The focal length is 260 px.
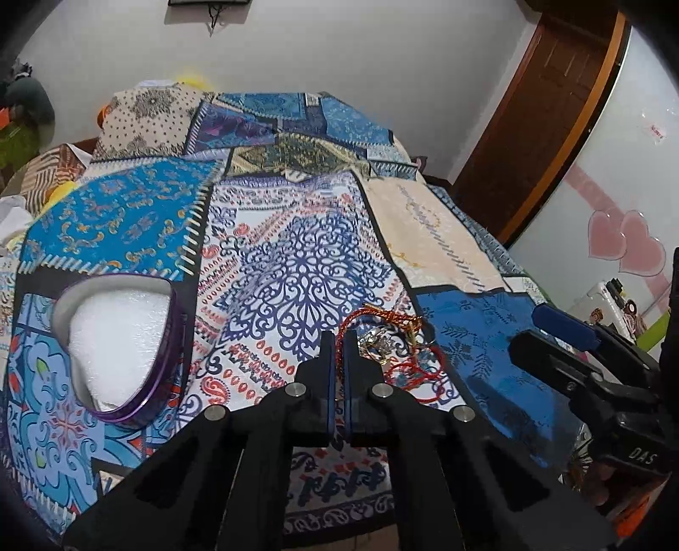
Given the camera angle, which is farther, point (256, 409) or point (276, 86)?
point (276, 86)

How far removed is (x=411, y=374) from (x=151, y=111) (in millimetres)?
611

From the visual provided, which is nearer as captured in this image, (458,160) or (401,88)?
(401,88)

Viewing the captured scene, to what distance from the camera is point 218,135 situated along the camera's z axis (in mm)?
473

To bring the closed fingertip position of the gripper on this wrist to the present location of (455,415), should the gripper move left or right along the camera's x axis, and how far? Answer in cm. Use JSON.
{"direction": "right", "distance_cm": 3.5}

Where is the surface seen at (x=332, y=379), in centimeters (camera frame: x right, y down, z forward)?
(-0.3, 3.7, 8.7)

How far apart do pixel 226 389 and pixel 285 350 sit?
0.039 meters

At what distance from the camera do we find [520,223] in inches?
40.08

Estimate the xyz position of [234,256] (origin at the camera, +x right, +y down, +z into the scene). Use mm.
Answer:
(-91, -15, 212)

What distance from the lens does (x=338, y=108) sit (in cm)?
65.4

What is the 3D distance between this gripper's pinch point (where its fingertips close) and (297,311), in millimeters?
33

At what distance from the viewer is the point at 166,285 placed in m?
0.141

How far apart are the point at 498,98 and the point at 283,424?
237.9cm

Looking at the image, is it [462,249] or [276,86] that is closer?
[462,249]

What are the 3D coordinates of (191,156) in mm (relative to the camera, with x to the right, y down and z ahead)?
(-242, -190, 341)

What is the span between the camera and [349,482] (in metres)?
0.085

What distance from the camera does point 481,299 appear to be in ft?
0.724

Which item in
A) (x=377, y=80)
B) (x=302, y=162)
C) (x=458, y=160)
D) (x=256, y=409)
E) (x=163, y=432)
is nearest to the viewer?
(x=256, y=409)

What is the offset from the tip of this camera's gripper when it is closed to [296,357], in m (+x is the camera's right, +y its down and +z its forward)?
(-0.024, 0.010, 0.003)

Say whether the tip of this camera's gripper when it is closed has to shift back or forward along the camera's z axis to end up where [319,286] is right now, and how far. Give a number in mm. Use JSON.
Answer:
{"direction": "forward", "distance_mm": 35}

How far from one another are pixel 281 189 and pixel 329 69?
1.322 metres

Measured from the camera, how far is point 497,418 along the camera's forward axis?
0.110 metres

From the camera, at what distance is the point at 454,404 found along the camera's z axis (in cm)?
12.2

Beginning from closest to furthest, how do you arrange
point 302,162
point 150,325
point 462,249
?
point 150,325
point 462,249
point 302,162

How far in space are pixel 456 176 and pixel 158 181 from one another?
7.604ft

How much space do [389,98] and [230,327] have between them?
1714mm

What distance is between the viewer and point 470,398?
124 millimetres
